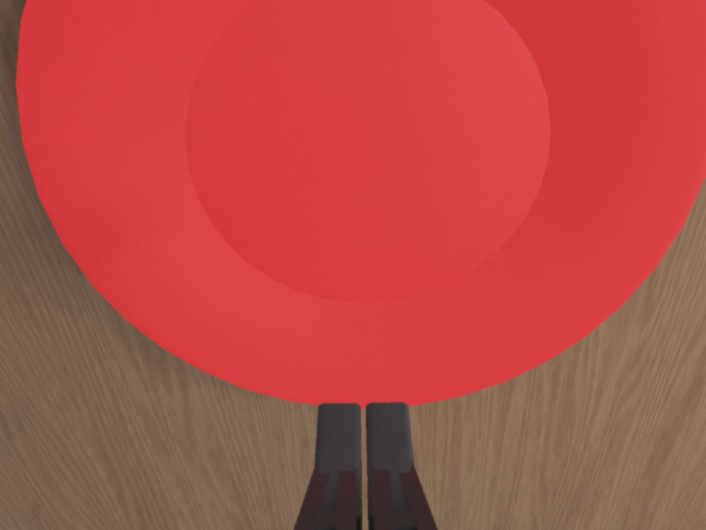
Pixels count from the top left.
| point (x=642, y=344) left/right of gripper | right |
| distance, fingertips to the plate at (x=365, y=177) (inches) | 5.2 |
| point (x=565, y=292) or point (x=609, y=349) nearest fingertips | point (x=565, y=292) |
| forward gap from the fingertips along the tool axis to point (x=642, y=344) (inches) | 5.5 |
